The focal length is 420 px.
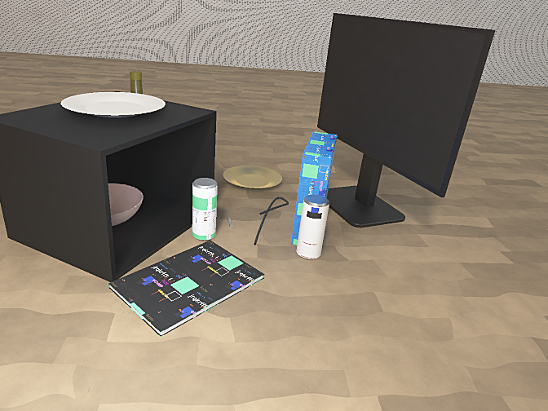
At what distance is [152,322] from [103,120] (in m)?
0.405

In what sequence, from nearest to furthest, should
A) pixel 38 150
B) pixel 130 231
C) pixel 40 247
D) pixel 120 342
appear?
pixel 120 342 < pixel 38 150 < pixel 40 247 < pixel 130 231

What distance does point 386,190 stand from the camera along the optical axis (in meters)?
1.289

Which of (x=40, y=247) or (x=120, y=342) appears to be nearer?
(x=120, y=342)

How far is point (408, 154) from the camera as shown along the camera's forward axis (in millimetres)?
962

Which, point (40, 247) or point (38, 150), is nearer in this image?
point (38, 150)

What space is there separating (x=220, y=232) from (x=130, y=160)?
34.4 cm

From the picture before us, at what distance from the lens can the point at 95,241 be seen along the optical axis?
0.737 metres

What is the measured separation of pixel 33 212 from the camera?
0.785 metres

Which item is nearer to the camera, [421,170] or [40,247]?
[40,247]

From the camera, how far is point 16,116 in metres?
0.776

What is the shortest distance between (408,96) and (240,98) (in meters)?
1.470

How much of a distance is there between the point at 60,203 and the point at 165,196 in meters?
0.359

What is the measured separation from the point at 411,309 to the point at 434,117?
1.297ft

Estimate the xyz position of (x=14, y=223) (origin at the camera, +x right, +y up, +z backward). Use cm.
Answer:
(-53.1, -3.6, -82.7)

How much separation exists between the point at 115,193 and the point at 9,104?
1.167m

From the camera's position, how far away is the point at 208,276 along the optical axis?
794 mm

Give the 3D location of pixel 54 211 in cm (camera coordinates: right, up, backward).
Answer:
(-40.9, -1.1, -75.6)

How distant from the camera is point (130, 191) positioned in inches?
39.25

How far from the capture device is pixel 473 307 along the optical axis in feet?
2.657

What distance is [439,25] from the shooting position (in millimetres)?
849

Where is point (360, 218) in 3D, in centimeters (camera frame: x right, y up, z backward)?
(21.8, -3.4, -107.6)

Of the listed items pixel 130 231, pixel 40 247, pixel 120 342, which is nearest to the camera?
pixel 120 342
